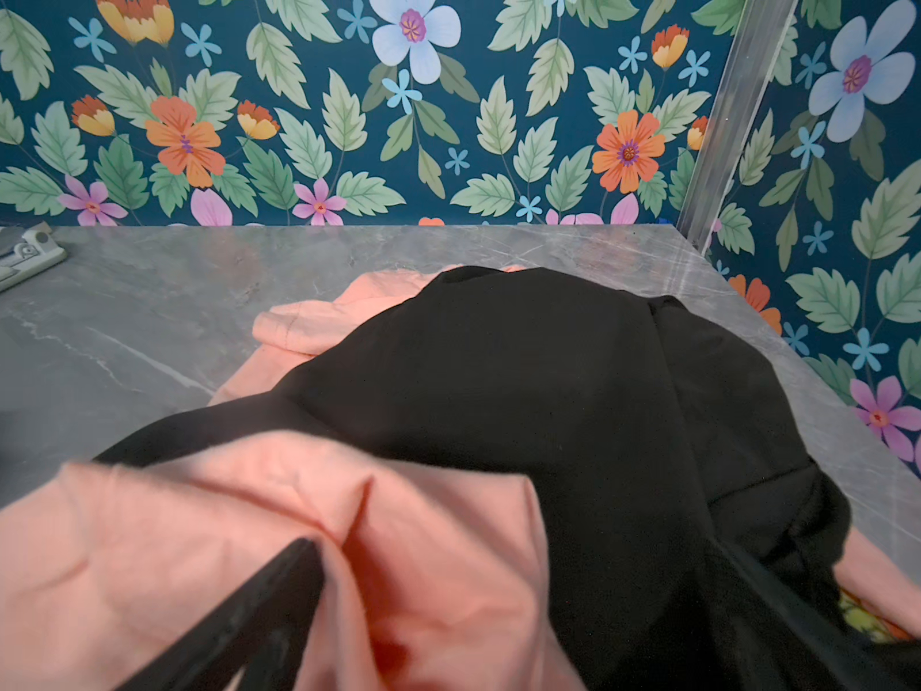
(1) Which way should you move, and how far in each direction, so you point directly at the peach garment at (86, 577), in centimeters?
Solution: 10.4 cm left, 0.7 cm down.
(2) Say whether the black garment at (554, 378) is less than 16 cm from the pincer tips. Yes or no?
Solution: Yes.
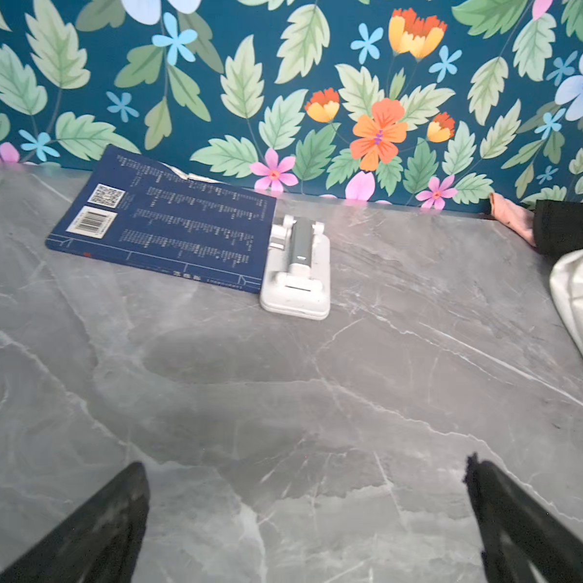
(3) Which way should you move, and how far in each direction, so you point directly at the blue book, in centimeters?
Solution: 15.3 cm left, 0.7 cm up.
